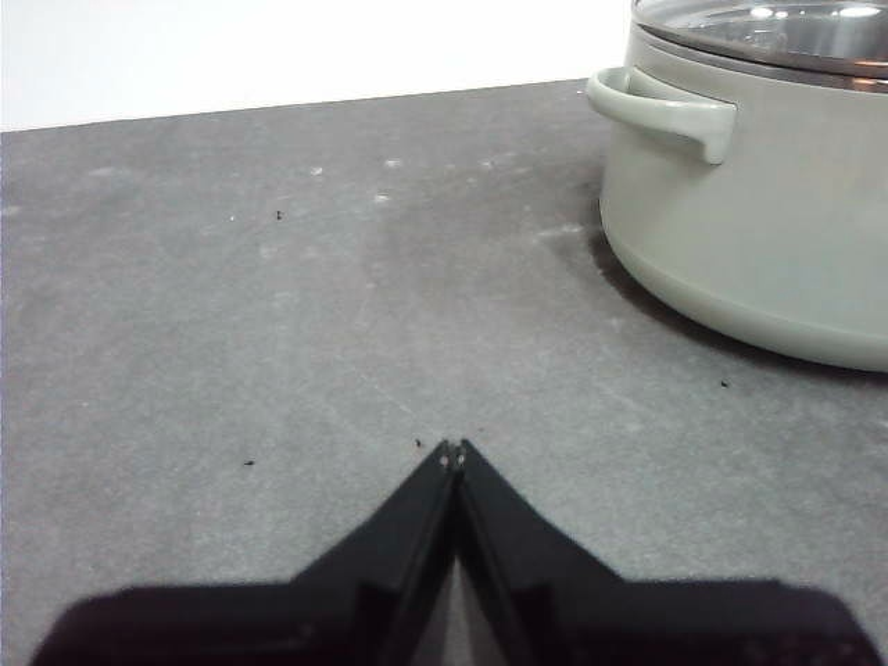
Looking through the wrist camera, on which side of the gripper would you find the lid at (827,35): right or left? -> right
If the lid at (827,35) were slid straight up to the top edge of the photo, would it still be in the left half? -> no
